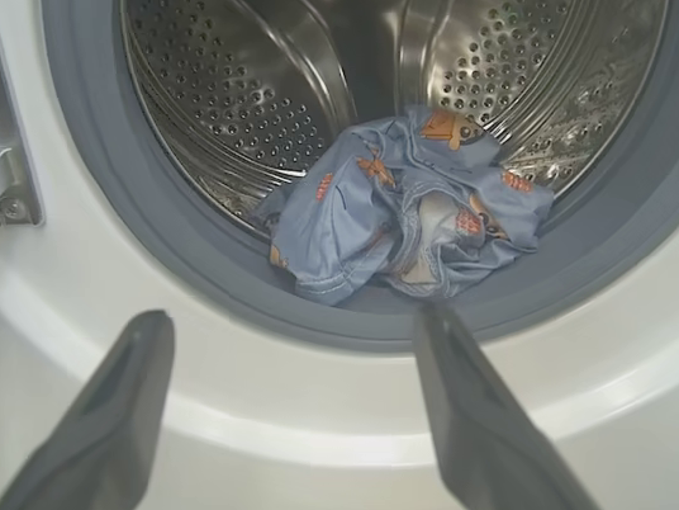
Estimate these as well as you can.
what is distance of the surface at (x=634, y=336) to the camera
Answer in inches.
around 14.7 inches
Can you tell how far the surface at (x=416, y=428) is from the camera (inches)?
around 15.7 inches
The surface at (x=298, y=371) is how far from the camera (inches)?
around 14.8 inches
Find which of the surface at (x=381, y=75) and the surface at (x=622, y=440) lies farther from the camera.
the surface at (x=381, y=75)
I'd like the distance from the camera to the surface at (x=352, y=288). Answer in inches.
around 14.4 inches
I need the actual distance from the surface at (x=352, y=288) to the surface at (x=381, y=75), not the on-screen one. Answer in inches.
around 13.8 inches
